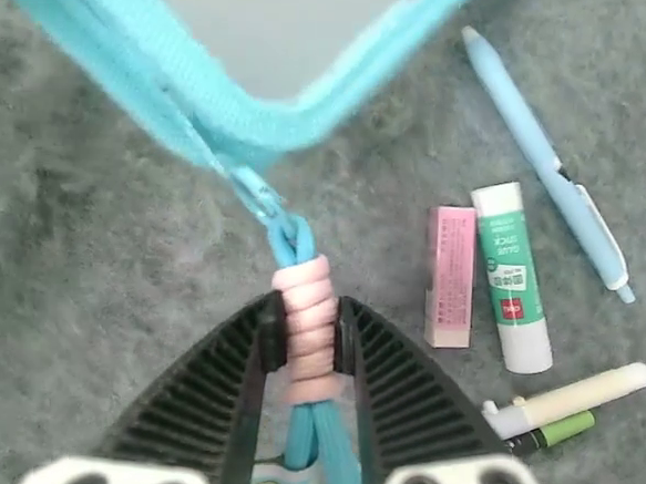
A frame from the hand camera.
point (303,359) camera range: 13.0 cm
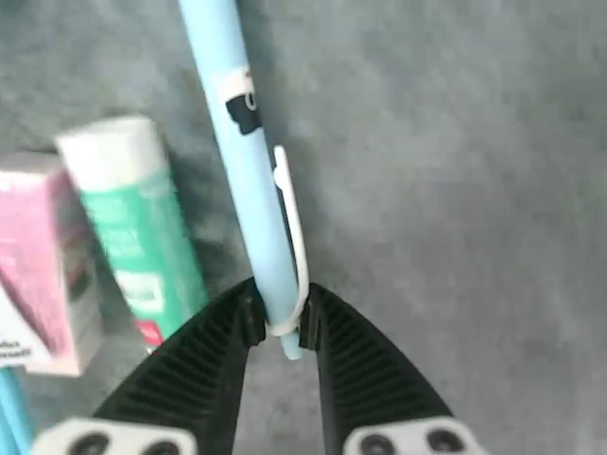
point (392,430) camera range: 7.6 cm
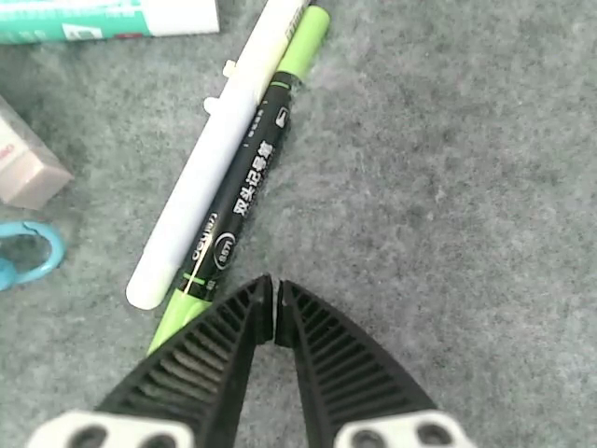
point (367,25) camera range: 14.3 cm
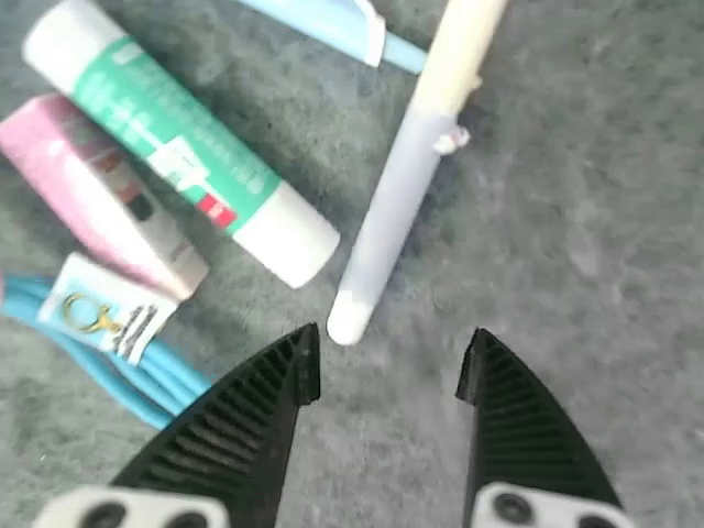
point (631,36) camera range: 11.9 cm
